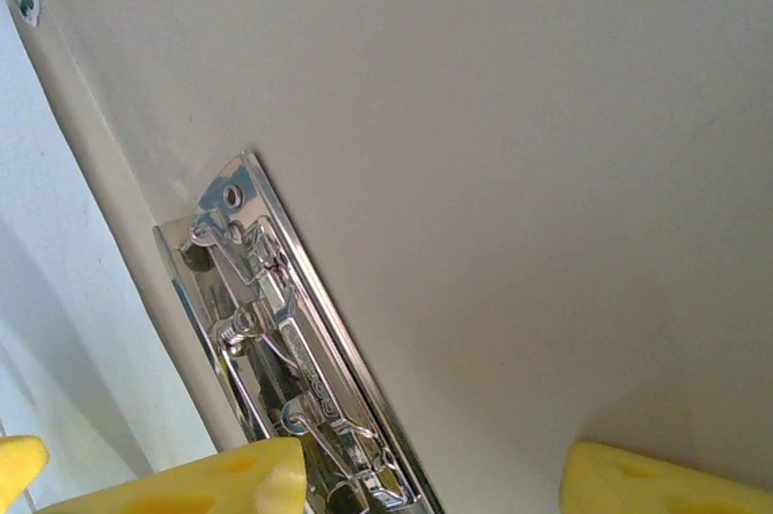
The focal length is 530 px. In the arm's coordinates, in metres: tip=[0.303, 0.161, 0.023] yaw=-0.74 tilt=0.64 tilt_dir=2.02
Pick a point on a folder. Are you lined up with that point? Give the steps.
Folder: pixel (569, 154)
Going straight down, the gripper lands at: (472, 436)
Offset right in the image ≈ 0.016 m
Offset up in the image ≈ 0.054 m
Image right, in the arm's axes = (cos(yaw), sin(yaw)) = (cos(-0.74), sin(-0.74)) = (0.738, -0.674)
Image up, in the arm's axes = (-sin(yaw), cos(yaw)) = (0.674, 0.738)
Move = offset right × image right + offset up × image up = 0.016 × (0.738, -0.674) + 0.054 × (0.674, 0.738) = (0.048, 0.029) m
Goal = tip + move = (0.303, 0.161) + (0.048, 0.029) = (0.351, 0.190) m
Distance to move = √(0.048² + 0.029²) = 0.056 m
Lined up (within 0.02 m)? 0.056 ≥ 0.02, so no
